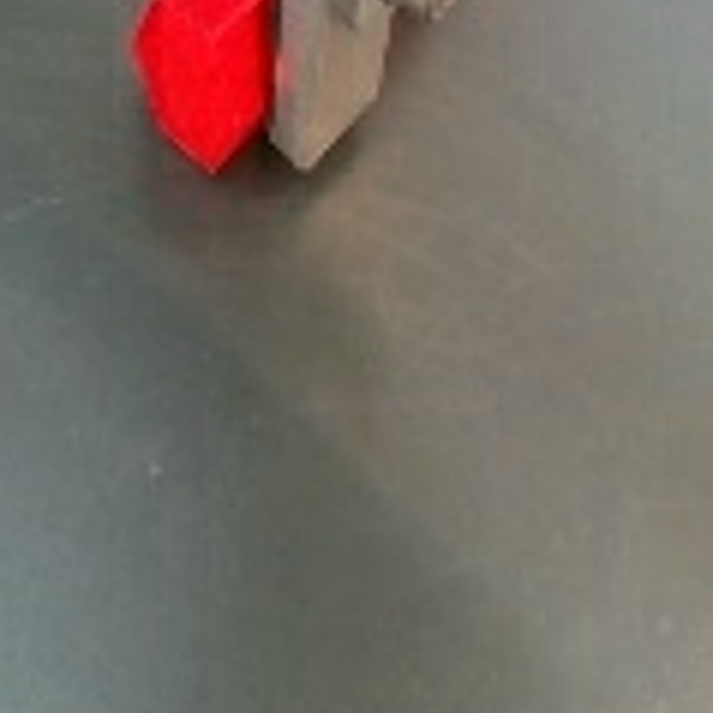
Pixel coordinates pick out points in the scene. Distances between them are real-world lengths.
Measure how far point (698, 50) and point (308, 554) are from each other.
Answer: roughly 10 centimeters
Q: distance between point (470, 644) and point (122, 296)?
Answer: roughly 6 centimeters
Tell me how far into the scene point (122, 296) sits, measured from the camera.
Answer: roughly 13 centimeters
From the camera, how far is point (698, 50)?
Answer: roughly 17 centimeters
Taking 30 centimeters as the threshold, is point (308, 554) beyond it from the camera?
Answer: no
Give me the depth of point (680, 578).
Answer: roughly 12 centimeters
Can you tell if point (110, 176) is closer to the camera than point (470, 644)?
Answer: no
